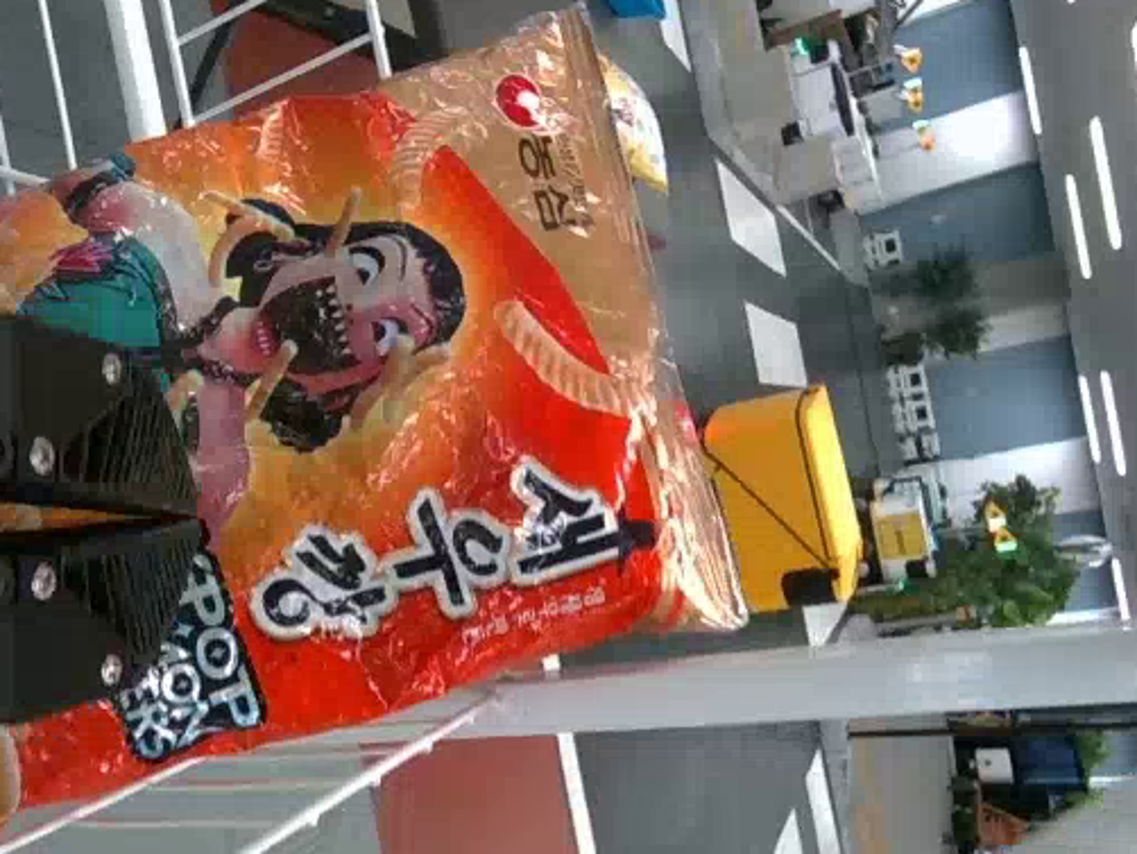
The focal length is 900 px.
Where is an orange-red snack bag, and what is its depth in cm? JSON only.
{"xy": [383, 291], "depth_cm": 21.5}
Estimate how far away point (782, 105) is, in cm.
575.4
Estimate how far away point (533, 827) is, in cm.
233.8
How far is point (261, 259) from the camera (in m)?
0.211
